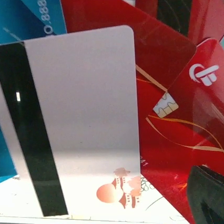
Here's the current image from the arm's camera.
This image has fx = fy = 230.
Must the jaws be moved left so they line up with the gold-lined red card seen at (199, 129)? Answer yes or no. no
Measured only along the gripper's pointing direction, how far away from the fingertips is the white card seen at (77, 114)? Around 0.6 cm forward.
